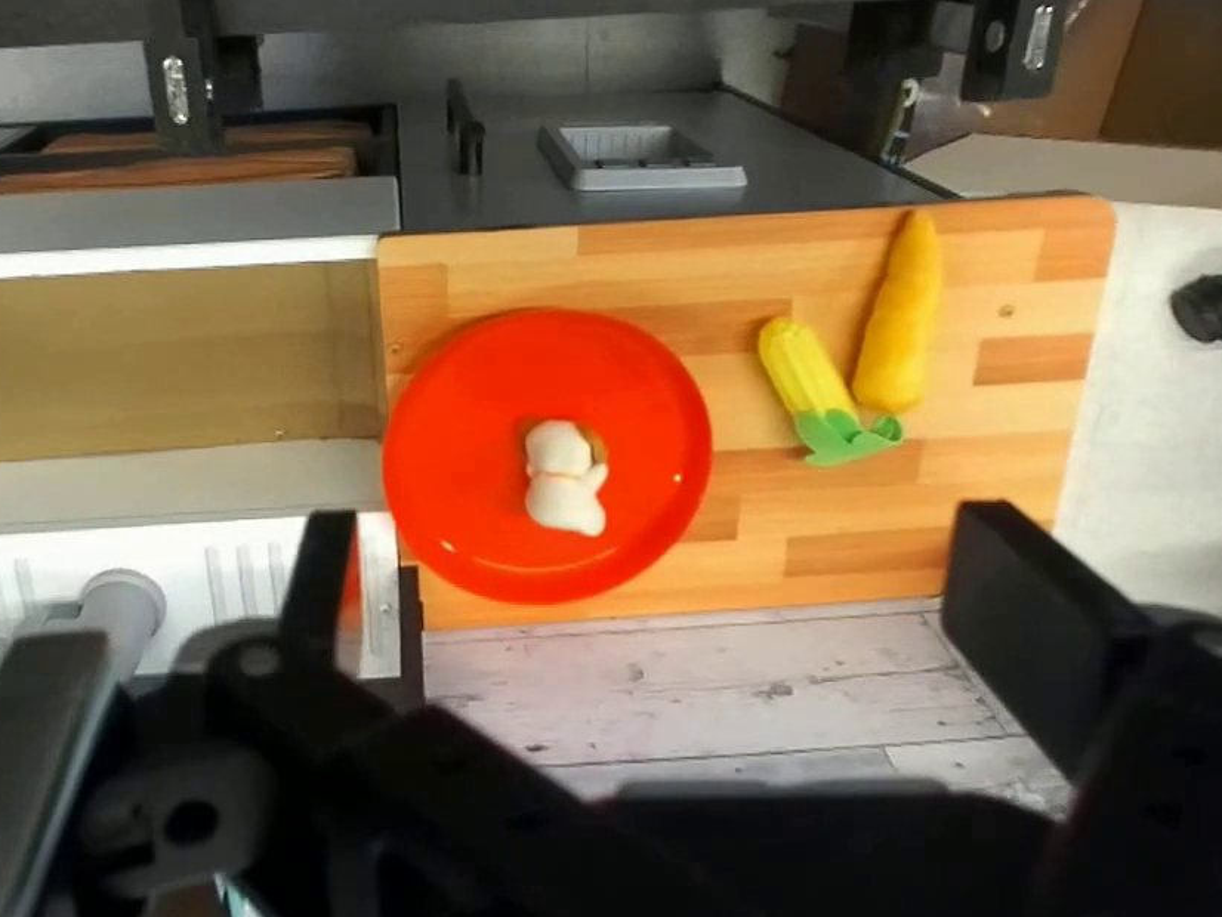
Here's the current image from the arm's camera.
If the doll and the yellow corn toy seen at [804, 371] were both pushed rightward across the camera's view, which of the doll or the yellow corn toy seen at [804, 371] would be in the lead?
The yellow corn toy
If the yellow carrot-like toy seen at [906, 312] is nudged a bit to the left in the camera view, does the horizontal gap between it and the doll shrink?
Yes
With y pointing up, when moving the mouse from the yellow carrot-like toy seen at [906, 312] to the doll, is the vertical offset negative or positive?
Negative
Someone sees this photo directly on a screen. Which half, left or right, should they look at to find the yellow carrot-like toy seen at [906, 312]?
Right
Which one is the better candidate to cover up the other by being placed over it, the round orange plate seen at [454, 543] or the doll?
The round orange plate
